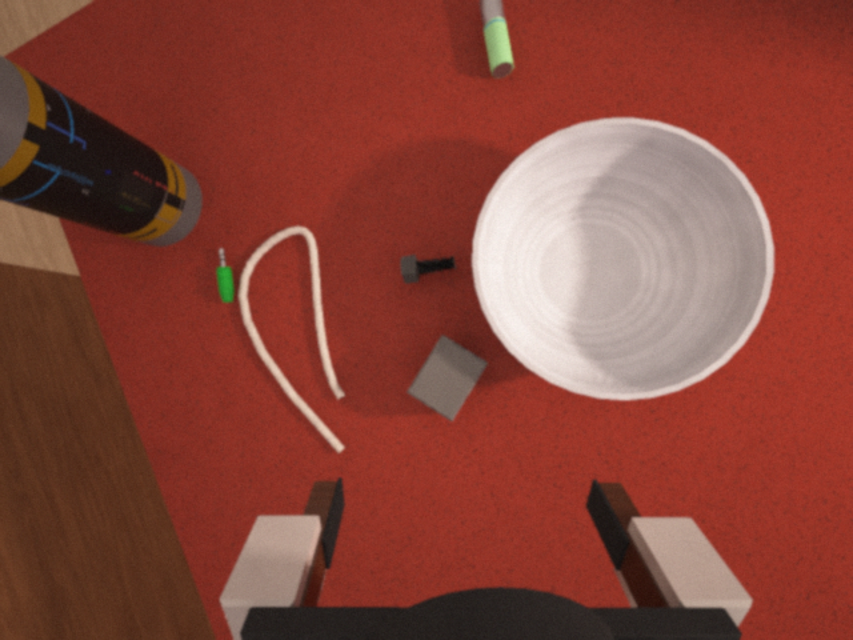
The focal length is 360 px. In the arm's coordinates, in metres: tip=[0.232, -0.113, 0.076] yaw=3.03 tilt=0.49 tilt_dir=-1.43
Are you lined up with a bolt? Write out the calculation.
Bolt: pixel (424, 267)
Spot straight below the gripper: (467, 426)
Error right in the image ≈ -0.027 m
Error up in the image ≈ 0.101 m
Image right, in the arm's axes = (cos(yaw), sin(yaw)) = (cos(3.03), sin(3.03)) = (-0.994, 0.111)
Image up, in the arm's axes = (-sin(yaw), cos(yaw)) = (-0.111, -0.994)
Move = error right × image right + error up × image up = -0.027 × (-0.994, 0.111) + 0.101 × (-0.111, -0.994) = (0.016, -0.103) m
Target = tip + move = (0.232, -0.113) + (0.016, -0.103) = (0.248, -0.216) m
Distance to move = √(0.016² + (-0.103)²) = 0.104 m
Lined up (within 0.02 m)? 0.104 ≥ 0.02, so no
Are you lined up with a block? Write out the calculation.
Block: pixel (447, 378)
Spot straight below the gripper: (467, 426)
Error right in the image ≈ -0.012 m
Error up in the image ≈ 0.033 m
Image right, in the arm's axes = (cos(yaw), sin(yaw)) = (cos(3.03), sin(3.03)) = (-0.994, 0.111)
Image up, in the arm's axes = (-sin(yaw), cos(yaw)) = (-0.111, -0.994)
Move = error right × image right + error up × image up = -0.012 × (-0.994, 0.111) + 0.033 × (-0.111, -0.994) = (0.008, -0.034) m
Target = tip + move = (0.232, -0.113) + (0.008, -0.034) = (0.240, -0.147) m
Distance to move = √(0.008² + (-0.034)²) = 0.035 m
Lined up (within 0.02 m)? 0.035 ≥ 0.02, so no
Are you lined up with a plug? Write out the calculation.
Plug: pixel (224, 279)
Spot straight below the gripper: (467, 426)
Error right in the image ≈ -0.166 m
Error up in the image ≈ 0.094 m
Image right, in the arm's axes = (cos(yaw), sin(yaw)) = (cos(3.03), sin(3.03)) = (-0.994, 0.111)
Image up, in the arm's axes = (-sin(yaw), cos(yaw)) = (-0.111, -0.994)
Move = error right × image right + error up × image up = -0.166 × (-0.994, 0.111) + 0.094 × (-0.111, -0.994) = (0.155, -0.112) m
Target = tip + move = (0.232, -0.113) + (0.155, -0.112) = (0.387, -0.225) m
Distance to move = √(0.155² + (-0.112)²) = 0.191 m
Lined up (within 0.02 m)? 0.191 ≥ 0.02, so no
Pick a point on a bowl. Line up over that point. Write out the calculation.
Bowl: pixel (623, 259)
Spot straight below the gripper: (467, 426)
Error right in the image ≈ 0.094 m
Error up in the image ≈ 0.105 m
Image right, in the arm's axes = (cos(yaw), sin(yaw)) = (cos(3.03), sin(3.03)) = (-0.994, 0.111)
Image up, in the arm's axes = (-sin(yaw), cos(yaw)) = (-0.111, -0.994)
Move = error right × image right + error up × image up = 0.094 × (-0.994, 0.111) + 0.105 × (-0.111, -0.994) = (-0.105, -0.094) m
Target = tip + move = (0.232, -0.113) + (-0.105, -0.094) = (0.127, -0.207) m
Distance to move = √((-0.105)² + (-0.094)²) = 0.141 m
Lined up before the move (within 0.02 m)? 0.141 ≥ 0.02, so no
